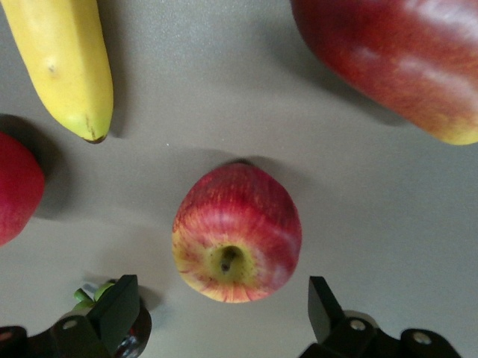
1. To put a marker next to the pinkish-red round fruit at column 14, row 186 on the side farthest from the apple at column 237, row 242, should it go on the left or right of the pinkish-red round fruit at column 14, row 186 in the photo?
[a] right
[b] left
[b]
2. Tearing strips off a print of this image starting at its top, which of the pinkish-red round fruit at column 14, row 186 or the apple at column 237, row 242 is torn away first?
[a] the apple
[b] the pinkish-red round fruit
[b]
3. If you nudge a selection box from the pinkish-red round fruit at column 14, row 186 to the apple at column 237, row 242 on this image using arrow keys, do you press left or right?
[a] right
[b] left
[a]
